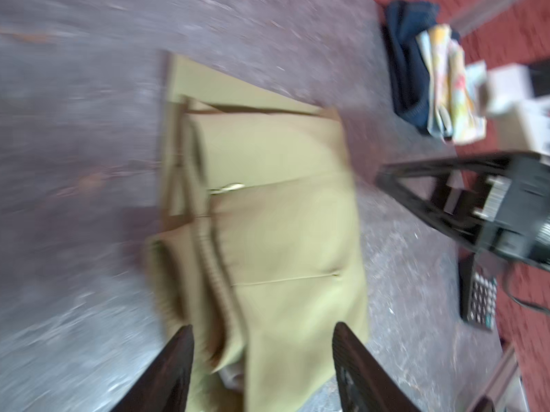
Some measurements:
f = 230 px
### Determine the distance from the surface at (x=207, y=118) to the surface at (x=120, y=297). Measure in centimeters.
13.4

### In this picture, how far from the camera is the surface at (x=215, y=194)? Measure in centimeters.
18.4

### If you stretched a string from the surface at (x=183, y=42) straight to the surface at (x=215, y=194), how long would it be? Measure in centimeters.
14.6

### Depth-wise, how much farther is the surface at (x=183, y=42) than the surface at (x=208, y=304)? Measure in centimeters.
6.9

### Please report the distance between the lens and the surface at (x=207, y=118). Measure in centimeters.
17.0

